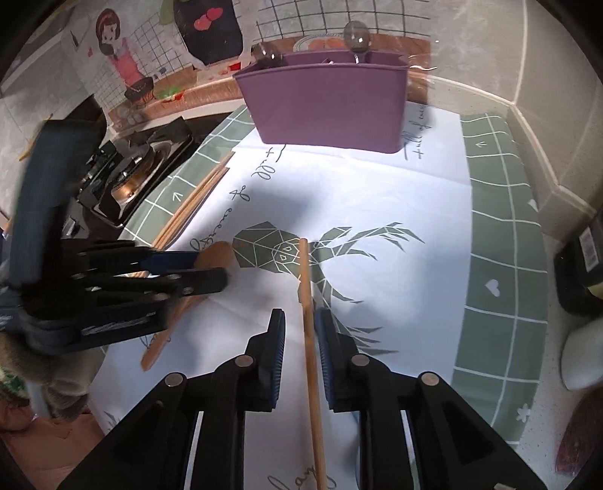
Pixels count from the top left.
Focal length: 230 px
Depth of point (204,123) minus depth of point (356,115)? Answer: Relative to point (356,115), point (204,123) is further back by 168mm.
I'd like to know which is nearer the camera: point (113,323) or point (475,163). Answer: In the comparison between point (113,323) and point (475,163), the closer to the camera is point (113,323).
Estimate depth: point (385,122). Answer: From where the picture was taken, point (385,122) is about 194mm away.
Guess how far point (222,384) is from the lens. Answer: As far as I can tell, point (222,384) is 66mm from the camera.
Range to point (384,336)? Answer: Along the camera's viewing axis, point (384,336) is 141mm out.
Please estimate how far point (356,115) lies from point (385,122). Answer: The segment joining point (356,115) and point (385,122) has a length of 31mm.
